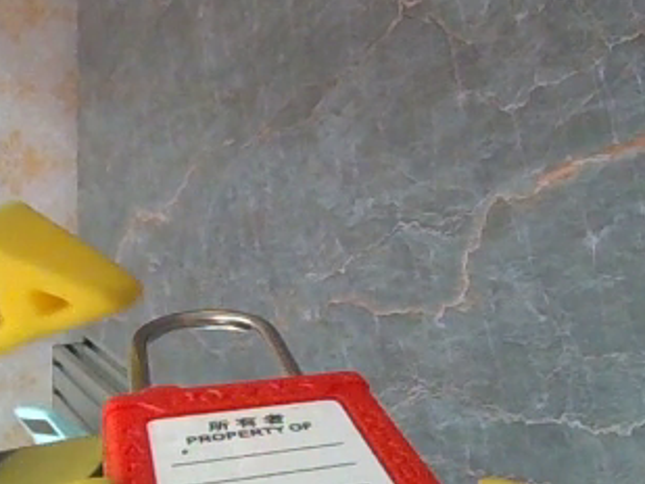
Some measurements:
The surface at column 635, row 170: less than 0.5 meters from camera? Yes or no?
yes
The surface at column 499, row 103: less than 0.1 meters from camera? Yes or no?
no
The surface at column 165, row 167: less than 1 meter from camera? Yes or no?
yes
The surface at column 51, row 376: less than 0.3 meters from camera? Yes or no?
no
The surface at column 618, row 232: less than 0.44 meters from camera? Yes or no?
yes
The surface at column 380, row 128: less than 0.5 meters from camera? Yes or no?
yes
